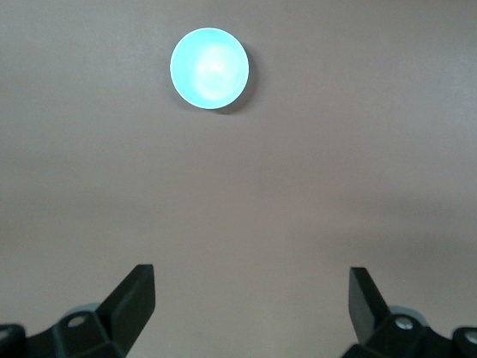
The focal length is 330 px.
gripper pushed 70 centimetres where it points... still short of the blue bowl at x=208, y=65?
no
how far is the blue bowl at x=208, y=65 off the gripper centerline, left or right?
left 9.5 centimetres
